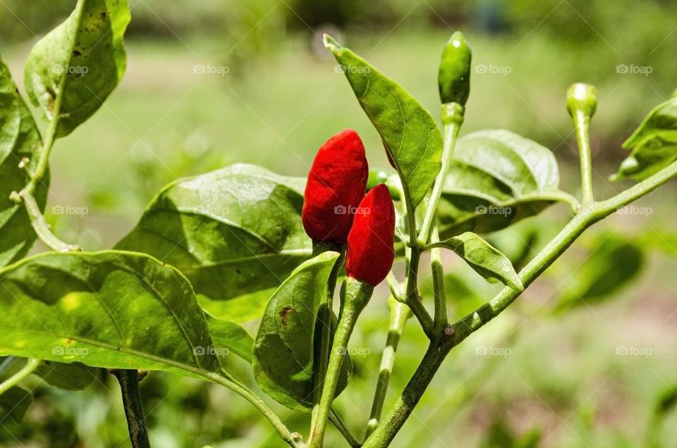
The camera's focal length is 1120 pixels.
Measured across, the pepper stem @ (582, 127) comes to 0.003 m.
The camera sees the red chili pepper @ (335, 188) at a depth of 0.195 m.
Width-wise, the green leaf @ (227, 229) comes in at 0.031 m.
